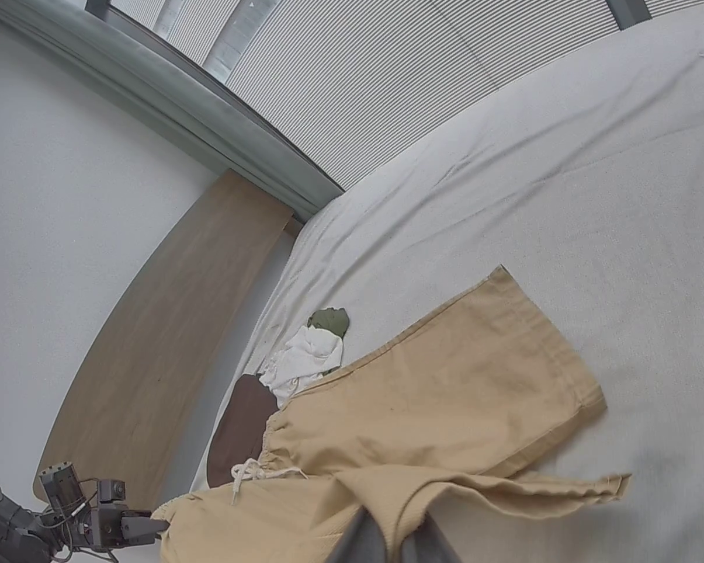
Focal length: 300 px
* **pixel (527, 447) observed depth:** 21.3 cm.
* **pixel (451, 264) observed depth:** 47.9 cm.
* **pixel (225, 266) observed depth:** 122.6 cm.
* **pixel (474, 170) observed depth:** 61.5 cm.
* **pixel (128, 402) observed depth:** 81.3 cm.
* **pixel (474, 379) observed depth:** 31.8 cm.
